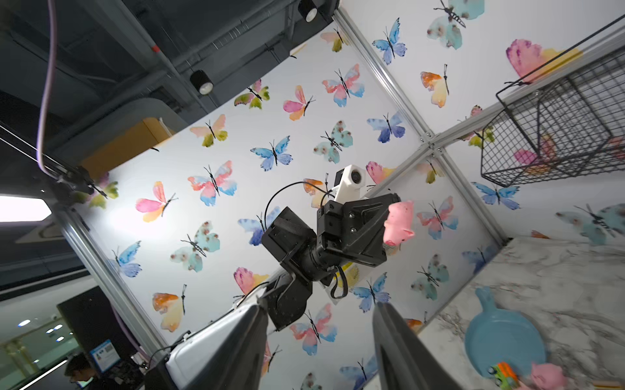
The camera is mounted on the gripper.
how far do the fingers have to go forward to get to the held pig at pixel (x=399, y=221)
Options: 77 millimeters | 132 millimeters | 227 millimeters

132 millimeters

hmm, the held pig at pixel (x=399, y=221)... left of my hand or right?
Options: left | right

right

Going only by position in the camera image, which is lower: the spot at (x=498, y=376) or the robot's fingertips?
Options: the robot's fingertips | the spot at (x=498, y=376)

the spot at (x=498, y=376)

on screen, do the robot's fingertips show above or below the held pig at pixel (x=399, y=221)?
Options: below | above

below

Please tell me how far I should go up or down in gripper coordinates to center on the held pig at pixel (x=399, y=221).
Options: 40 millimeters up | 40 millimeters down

40 millimeters down

